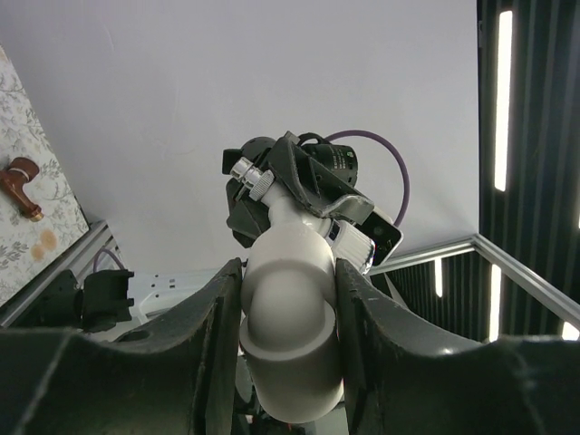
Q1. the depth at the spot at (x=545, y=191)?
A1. Roughly 7.0 ft

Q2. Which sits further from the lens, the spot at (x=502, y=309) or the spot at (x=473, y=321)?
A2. The spot at (x=473, y=321)

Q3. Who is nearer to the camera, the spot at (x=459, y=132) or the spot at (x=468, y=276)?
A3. The spot at (x=459, y=132)

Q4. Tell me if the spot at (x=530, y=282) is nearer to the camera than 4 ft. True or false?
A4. True

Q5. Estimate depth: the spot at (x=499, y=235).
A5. Roughly 8.6 ft

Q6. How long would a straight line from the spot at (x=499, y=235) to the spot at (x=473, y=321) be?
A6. Roughly 3.7 ft

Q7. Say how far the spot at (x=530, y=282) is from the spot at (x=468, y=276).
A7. Roughly 9.3 ft

